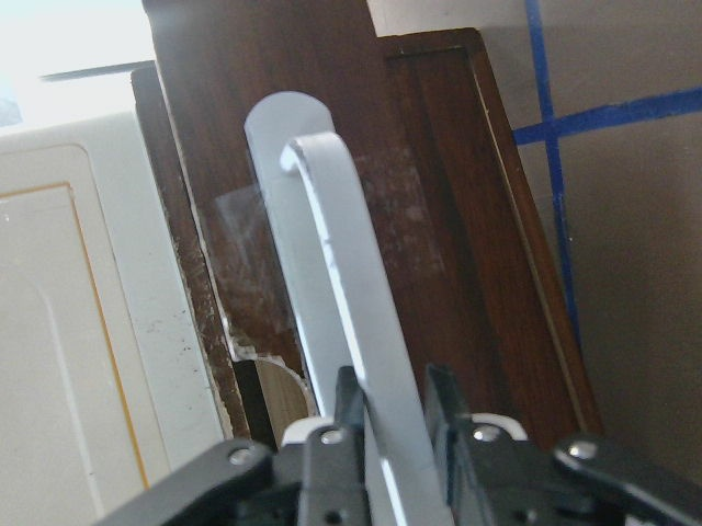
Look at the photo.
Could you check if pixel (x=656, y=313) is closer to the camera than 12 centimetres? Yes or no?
No.
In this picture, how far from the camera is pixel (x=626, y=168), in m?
0.245 metres.
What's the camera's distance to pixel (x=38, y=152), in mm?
247 millimetres.
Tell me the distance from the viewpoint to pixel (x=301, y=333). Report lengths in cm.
16.4 centimetres.
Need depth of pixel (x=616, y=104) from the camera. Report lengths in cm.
24.1 centimetres.
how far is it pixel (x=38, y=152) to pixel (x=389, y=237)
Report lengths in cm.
17.9 centimetres.
